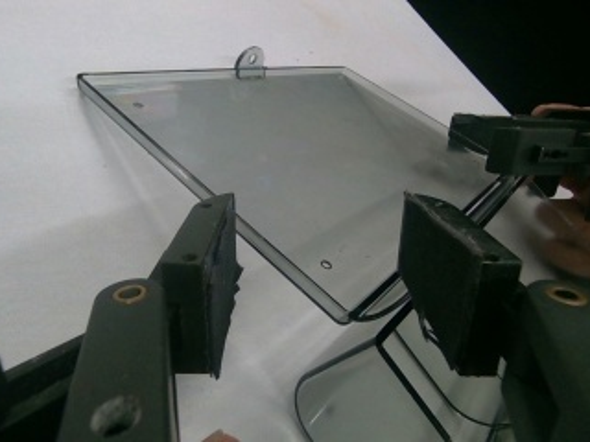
Q: How far away from the viewer does the lid at pixel (294, 174) sit? Round it. Write numbers in words.
A: Eighteen centimetres.
Q: How far would I have to move to get from the point at (249, 179) to the lid at pixel (294, 174) in a straight line? Round it. Write numbers in words.
A: Three centimetres.
Q: Tell me: the point at (365, 96) or the point at (354, 400), which is nearer the camera?
A: The point at (354, 400).
